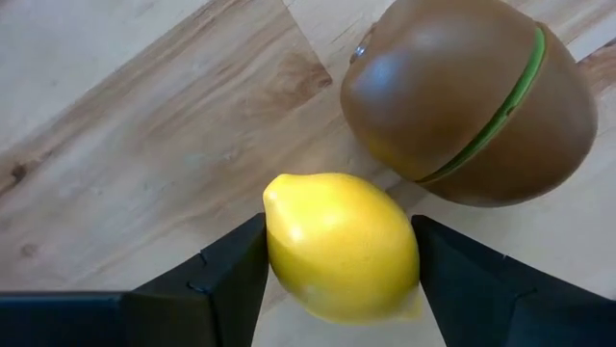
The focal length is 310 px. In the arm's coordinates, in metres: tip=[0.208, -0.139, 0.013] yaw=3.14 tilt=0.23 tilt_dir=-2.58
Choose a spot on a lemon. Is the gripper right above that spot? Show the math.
Lemon: at (341, 236)
Where the gripper would land: (338, 231)
Offset right in the image: about -0.007 m
Offset up in the image: about 0.010 m
Image right, in the arm's axes = (cos(yaw), sin(yaw)) = (cos(3.14), sin(3.14)) = (-1.000, 0.002)
Image up, in the arm's axes = (-sin(yaw), cos(yaw)) = (-0.002, -1.000)
Move = offset right * image right + offset up * image up = -0.007 * (-1.000, 0.002) + 0.010 * (-0.002, -1.000) = (0.007, -0.010) m
Goal = tip + move = (0.208, -0.139) + (0.007, -0.010) = (0.215, -0.149) m
Distance to move = sqrt(0.007^2 + (-0.010)^2) = 0.012 m
Lined up (within 0.02 m)? 0.012 < 0.02, so yes
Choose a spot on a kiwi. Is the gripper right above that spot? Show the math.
Kiwi: at (516, 95)
Where the gripper would land: (338, 231)
Offset right in the image: about 0.030 m
Offset up in the image: about 0.045 m
Image right, in the arm's axes = (cos(yaw), sin(yaw)) = (cos(3.14), sin(3.14)) = (-1.000, 0.002)
Image up, in the arm's axes = (-sin(yaw), cos(yaw)) = (-0.002, -1.000)
Move = offset right * image right + offset up * image up = 0.030 * (-1.000, 0.002) + 0.045 * (-0.002, -1.000) = (-0.030, -0.045) m
Goal = tip + move = (0.208, -0.139) + (-0.030, -0.045) = (0.178, -0.184) m
Distance to move = sqrt((-0.030)^2 + (-0.045)^2) = 0.054 m
Lined up (within 0.02 m)? 0.054 >= 0.02, so no
